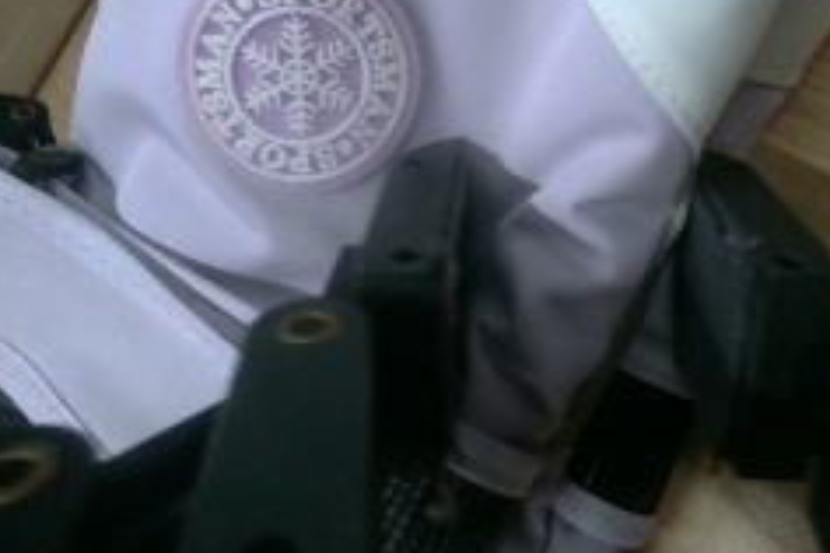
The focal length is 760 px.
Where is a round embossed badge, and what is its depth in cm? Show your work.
Pixel: (302, 57)
Edges: (187, 70), (415, 70)
Span in the image = 415 - 187 = 228 px
True span: about 2.9 cm
Depth = focal length * true span / span in the image = 760 * 2.9 / 228 = 9.7 cm
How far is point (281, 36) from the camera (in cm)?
9.4
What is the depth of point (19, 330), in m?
0.105
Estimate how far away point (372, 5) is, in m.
0.093
